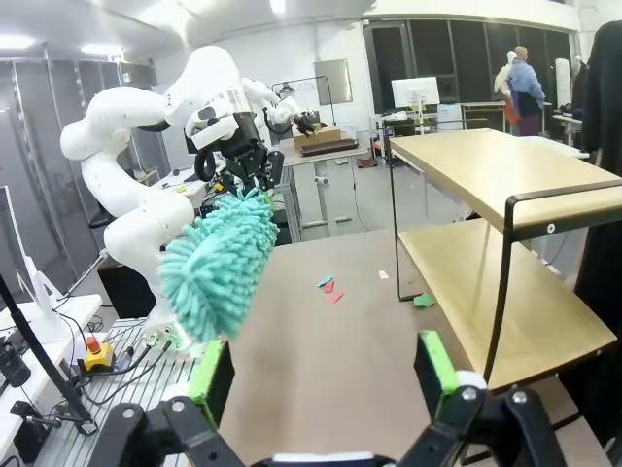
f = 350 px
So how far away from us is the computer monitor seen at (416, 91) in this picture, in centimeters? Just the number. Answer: 506.8
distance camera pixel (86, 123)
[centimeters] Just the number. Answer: 69.6
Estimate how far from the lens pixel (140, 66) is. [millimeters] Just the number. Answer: 5539
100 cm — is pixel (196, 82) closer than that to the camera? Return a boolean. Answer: true
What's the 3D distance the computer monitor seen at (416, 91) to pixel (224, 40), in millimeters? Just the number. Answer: 3627
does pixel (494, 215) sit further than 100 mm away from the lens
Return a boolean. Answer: true
